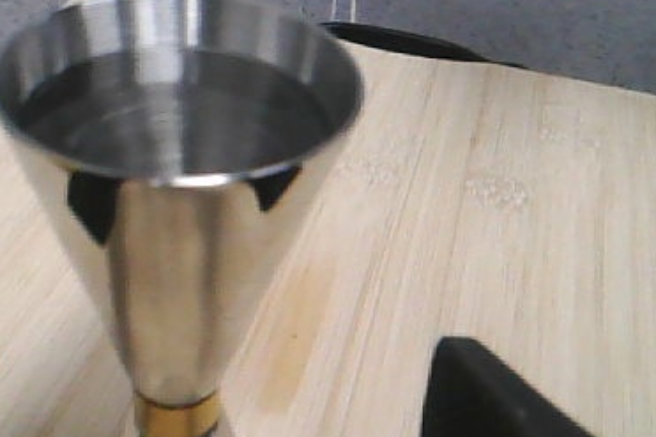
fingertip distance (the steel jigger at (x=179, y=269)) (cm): 2.1
